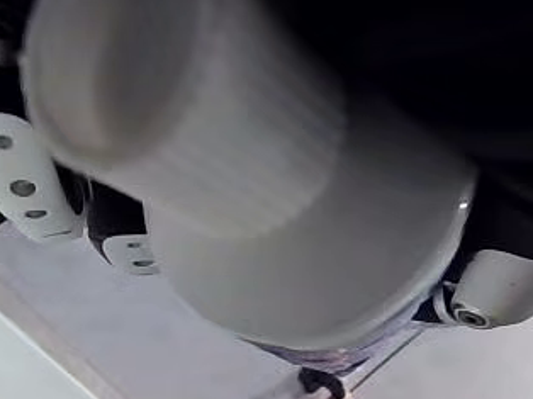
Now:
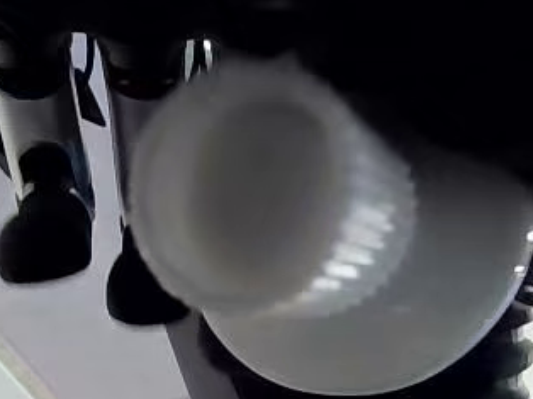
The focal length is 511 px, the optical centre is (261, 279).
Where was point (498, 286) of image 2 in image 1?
moved
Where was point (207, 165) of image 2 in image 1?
moved
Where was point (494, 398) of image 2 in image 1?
moved
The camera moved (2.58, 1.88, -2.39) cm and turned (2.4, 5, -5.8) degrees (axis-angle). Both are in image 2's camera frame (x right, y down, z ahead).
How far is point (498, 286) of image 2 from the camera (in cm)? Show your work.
Match in image 1: it moved, so can't triangulate
Estimated depth ≈ 7.5 cm
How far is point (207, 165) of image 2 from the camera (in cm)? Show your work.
Match in image 1: it moved, so can't triangulate
Estimated depth ≈ 7.0 cm
